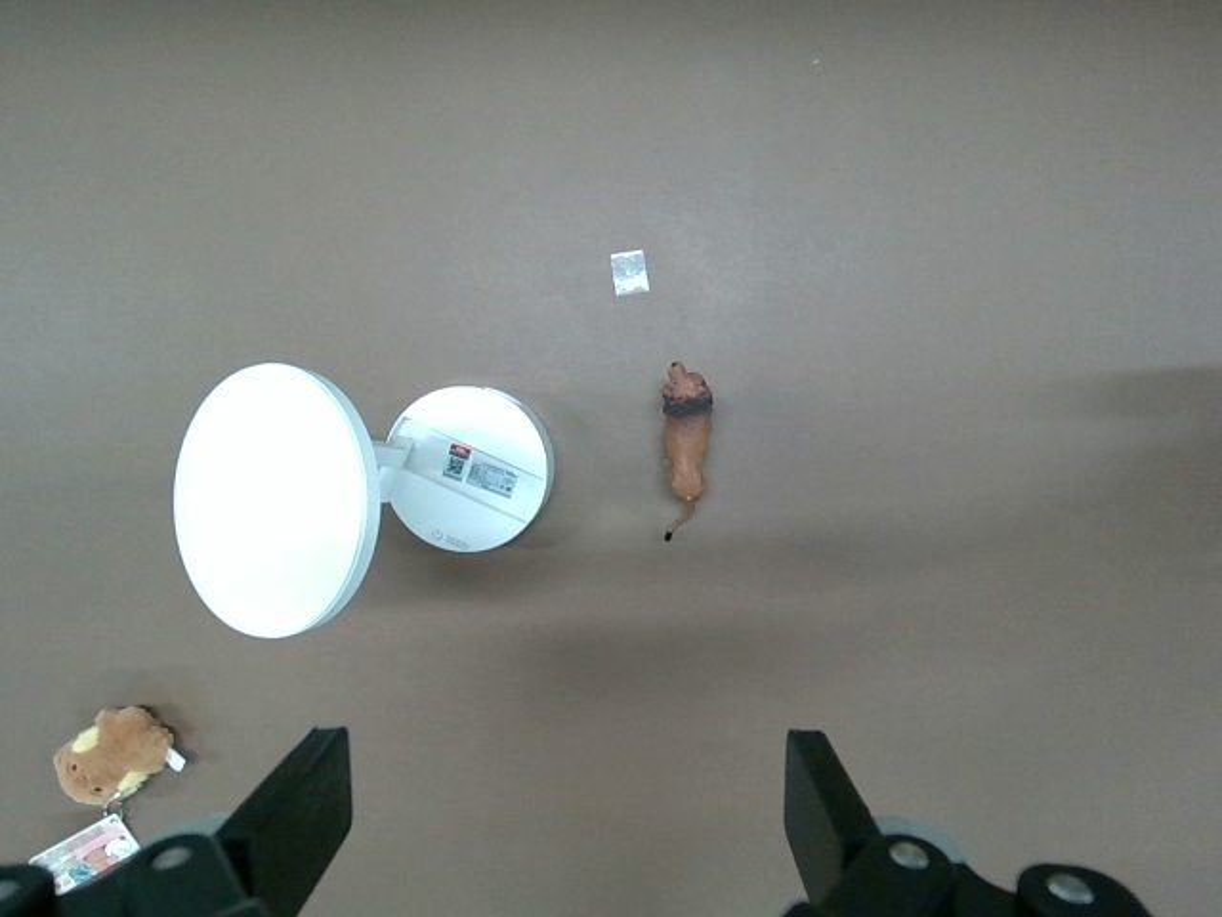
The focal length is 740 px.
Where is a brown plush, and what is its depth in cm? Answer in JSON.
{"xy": [117, 753], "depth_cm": 55.7}
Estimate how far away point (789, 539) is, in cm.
54.5
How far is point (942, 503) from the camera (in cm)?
53.6
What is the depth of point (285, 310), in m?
0.546
